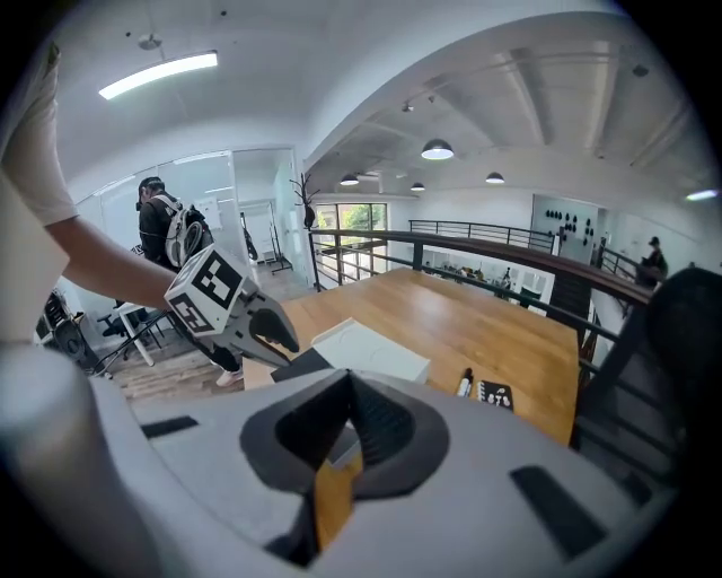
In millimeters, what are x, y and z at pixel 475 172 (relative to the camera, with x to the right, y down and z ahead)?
(4027, -3854, 4295)

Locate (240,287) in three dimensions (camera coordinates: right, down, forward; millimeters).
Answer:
(-142, -1, 192)

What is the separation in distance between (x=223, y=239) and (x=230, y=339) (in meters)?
2.594

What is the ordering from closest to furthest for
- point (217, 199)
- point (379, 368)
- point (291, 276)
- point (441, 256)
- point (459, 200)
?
1. point (379, 368)
2. point (217, 199)
3. point (291, 276)
4. point (459, 200)
5. point (441, 256)

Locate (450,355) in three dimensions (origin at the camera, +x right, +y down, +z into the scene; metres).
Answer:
(0.269, 0.186, 0.419)

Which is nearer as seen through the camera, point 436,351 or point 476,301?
point 436,351

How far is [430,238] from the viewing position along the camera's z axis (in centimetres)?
104.6

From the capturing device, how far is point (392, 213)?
6.899m

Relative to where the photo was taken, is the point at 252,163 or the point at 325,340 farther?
the point at 252,163

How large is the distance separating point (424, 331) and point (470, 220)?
6692mm

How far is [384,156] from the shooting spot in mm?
4683

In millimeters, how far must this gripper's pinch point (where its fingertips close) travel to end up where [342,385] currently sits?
14

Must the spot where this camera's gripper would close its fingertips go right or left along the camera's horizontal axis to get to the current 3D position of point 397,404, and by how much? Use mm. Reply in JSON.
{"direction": "right", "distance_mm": 27}

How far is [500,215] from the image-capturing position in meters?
4.340

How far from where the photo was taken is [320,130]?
5.340 feet

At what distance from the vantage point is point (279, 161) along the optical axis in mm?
2315

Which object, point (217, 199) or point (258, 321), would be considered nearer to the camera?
point (258, 321)

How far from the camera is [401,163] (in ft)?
16.271

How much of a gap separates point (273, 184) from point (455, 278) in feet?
11.510

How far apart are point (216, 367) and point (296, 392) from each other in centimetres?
190.6

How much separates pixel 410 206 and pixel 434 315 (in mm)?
7903

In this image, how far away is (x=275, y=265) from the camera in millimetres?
4406

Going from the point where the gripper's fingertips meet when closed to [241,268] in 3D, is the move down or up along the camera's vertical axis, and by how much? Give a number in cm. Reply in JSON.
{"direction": "up", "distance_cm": 7.9}

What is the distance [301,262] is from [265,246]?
216.6 cm

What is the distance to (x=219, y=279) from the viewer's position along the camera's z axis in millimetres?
164

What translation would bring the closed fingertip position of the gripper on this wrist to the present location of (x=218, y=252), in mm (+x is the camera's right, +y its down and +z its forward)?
(-151, -95, 59)

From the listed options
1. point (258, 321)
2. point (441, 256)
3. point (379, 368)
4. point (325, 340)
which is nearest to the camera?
point (258, 321)
